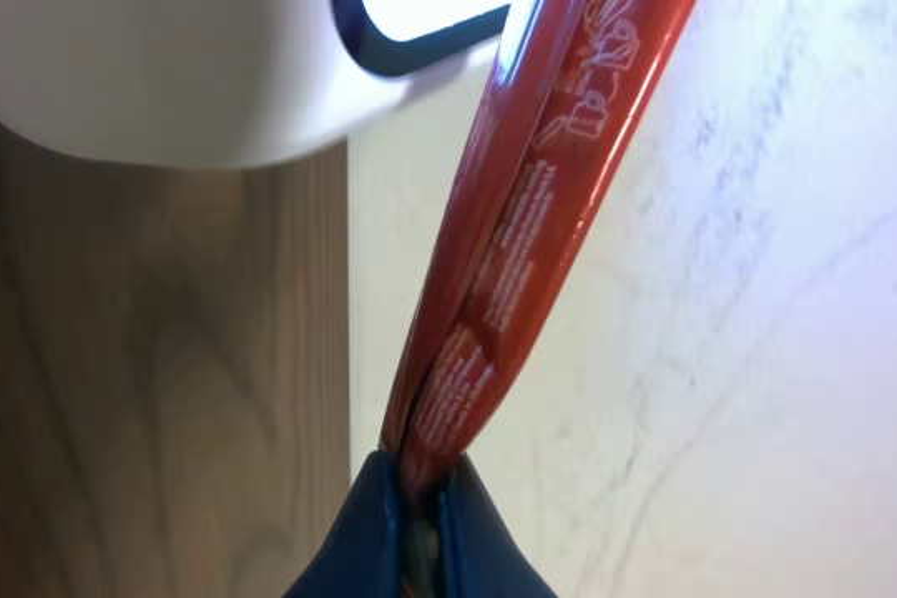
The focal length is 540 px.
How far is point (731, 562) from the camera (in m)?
0.246
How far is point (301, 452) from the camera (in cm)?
26.3
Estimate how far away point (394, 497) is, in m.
0.080
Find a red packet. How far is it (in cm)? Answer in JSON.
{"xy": [585, 49], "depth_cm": 6.1}
